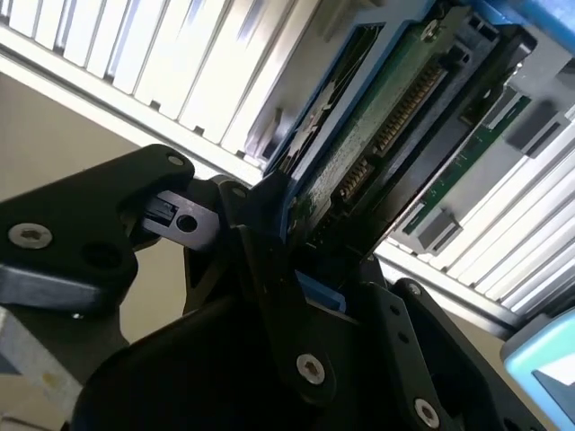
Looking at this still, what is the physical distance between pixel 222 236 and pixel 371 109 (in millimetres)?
61

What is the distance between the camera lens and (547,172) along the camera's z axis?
0.31 m

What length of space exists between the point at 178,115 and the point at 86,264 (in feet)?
0.87

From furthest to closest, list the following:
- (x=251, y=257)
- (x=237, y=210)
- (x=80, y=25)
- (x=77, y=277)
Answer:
(x=80, y=25) > (x=237, y=210) > (x=251, y=257) > (x=77, y=277)

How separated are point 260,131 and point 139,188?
0.726 ft

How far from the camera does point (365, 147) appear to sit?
10.7cm

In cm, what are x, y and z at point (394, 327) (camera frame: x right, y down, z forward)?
(2.8, 2.9, 9.0)

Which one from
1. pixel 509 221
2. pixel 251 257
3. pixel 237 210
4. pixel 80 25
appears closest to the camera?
pixel 251 257

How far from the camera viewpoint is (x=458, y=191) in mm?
309

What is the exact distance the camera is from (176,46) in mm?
278

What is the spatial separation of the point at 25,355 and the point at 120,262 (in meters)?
0.02

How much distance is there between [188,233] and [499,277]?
36.6 cm

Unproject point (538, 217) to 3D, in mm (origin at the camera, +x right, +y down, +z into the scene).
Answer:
(235, 4, 328)

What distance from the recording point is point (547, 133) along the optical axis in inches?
10.49

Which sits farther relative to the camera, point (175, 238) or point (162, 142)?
point (162, 142)

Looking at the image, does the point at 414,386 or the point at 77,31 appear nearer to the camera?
the point at 414,386

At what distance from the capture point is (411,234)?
332 mm

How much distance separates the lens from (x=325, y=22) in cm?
26.0

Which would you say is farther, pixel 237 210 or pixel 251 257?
pixel 237 210

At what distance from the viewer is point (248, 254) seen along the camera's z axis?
3.44 inches

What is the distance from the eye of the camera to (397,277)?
376 mm

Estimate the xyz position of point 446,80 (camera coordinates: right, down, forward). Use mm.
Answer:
(44, -36, 96)

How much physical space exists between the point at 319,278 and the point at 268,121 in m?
0.20
